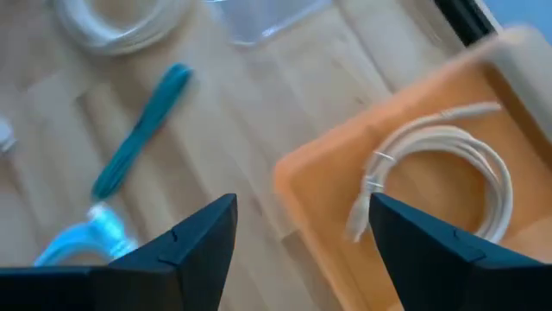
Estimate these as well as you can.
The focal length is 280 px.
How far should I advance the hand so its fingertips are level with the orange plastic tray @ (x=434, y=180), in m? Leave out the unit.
0.165
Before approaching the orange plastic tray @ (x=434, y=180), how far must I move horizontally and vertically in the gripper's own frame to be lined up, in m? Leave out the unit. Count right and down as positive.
[0.147, 0.069]
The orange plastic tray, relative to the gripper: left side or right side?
right
